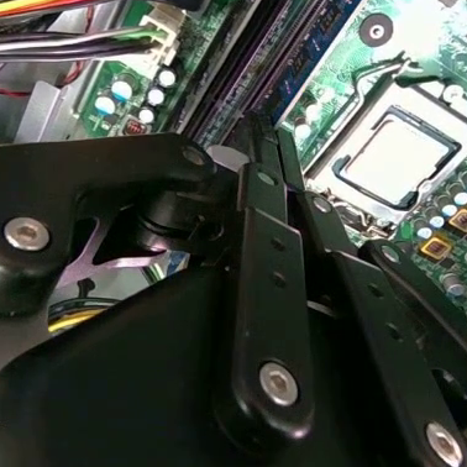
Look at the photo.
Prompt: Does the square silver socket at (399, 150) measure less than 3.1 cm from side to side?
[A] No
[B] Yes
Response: [A] No

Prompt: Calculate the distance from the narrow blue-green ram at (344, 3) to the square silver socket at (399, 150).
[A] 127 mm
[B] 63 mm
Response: [B] 63 mm

